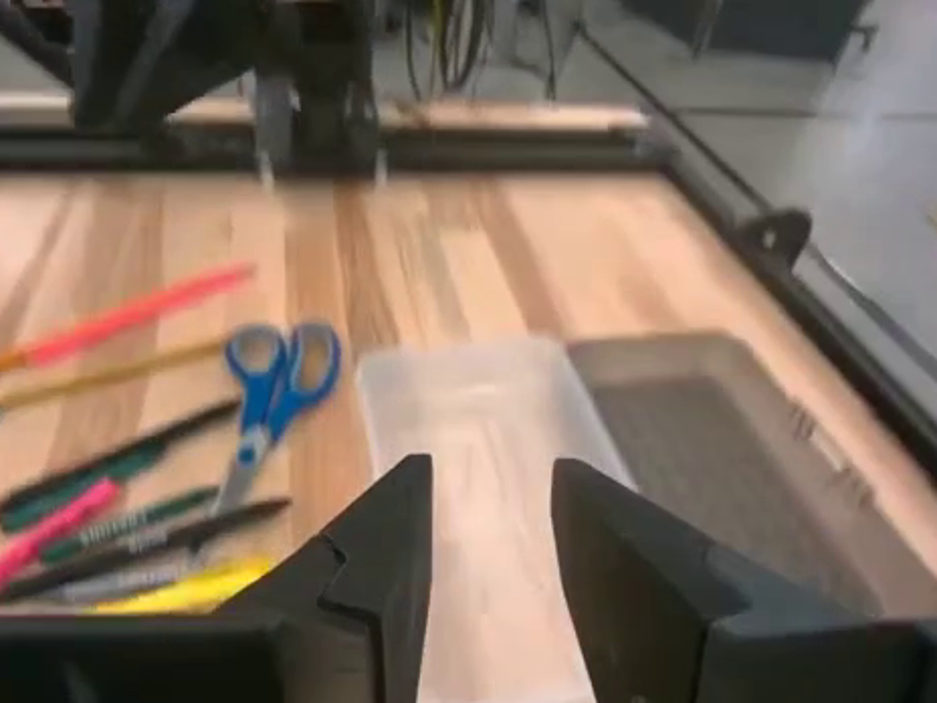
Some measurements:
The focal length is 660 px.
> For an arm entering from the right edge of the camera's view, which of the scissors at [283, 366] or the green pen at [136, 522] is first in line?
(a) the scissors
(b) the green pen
(a) the scissors
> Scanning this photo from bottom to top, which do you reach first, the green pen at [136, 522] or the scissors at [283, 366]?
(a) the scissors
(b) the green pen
(b) the green pen
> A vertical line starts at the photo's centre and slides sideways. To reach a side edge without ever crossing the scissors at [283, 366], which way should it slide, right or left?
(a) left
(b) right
(b) right
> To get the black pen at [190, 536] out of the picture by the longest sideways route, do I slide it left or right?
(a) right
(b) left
(a) right
